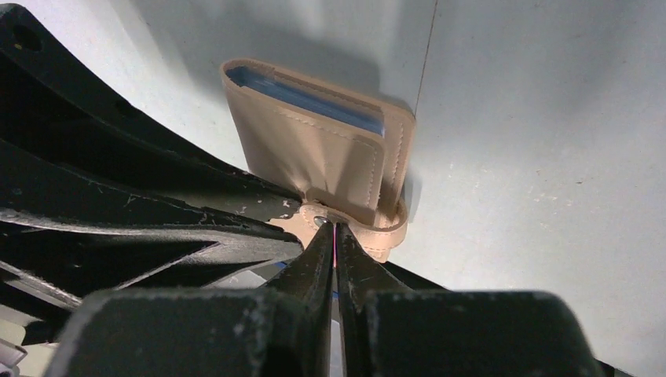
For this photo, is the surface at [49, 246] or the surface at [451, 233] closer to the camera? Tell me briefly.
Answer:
The surface at [49, 246].
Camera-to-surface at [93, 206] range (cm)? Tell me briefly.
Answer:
Its depth is about 10.1 cm.
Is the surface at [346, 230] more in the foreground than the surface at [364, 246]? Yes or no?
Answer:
Yes
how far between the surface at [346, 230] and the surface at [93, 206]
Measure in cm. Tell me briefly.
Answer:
My estimate is 8.3 cm.
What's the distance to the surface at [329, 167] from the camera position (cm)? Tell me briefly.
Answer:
I'd estimate 13.1 cm.
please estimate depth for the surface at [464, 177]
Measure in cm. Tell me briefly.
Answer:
Roughly 12.0 cm from the viewpoint.
